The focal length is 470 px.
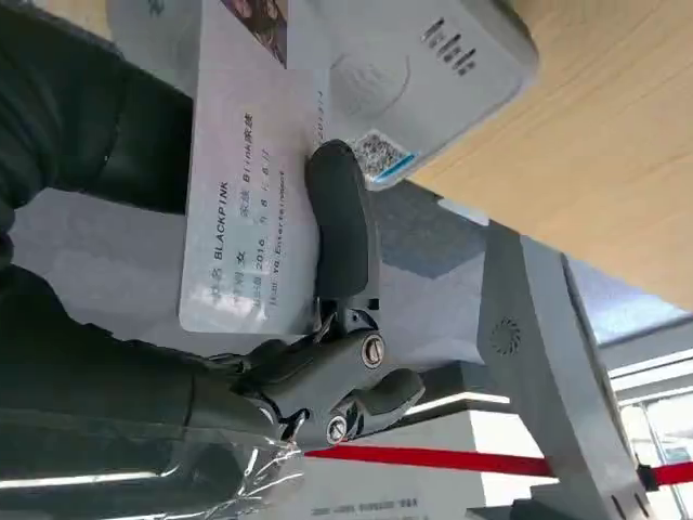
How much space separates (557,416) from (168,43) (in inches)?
45.83

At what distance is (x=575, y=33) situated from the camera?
0.176m

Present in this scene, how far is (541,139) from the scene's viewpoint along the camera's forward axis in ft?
0.738

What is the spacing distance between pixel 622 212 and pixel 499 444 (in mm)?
3263

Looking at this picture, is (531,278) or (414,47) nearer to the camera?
(414,47)

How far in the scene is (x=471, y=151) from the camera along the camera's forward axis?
0.747 feet

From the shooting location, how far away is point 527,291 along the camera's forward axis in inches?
48.30

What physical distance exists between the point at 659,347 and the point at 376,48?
361.5cm

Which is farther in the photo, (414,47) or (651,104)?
(651,104)

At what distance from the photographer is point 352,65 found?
0.484 feet

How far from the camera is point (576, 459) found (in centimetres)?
101.8

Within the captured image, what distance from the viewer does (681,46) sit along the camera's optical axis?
0.185 meters

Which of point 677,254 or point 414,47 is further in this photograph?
point 677,254

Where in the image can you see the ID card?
[247, 194]

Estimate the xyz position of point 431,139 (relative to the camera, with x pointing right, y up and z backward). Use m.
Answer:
(0.032, 0.046, -0.178)

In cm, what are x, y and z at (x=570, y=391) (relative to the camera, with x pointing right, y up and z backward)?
(53.8, -31.8, -112.9)

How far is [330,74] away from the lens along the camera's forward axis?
0.149 metres

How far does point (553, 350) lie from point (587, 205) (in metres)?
0.999
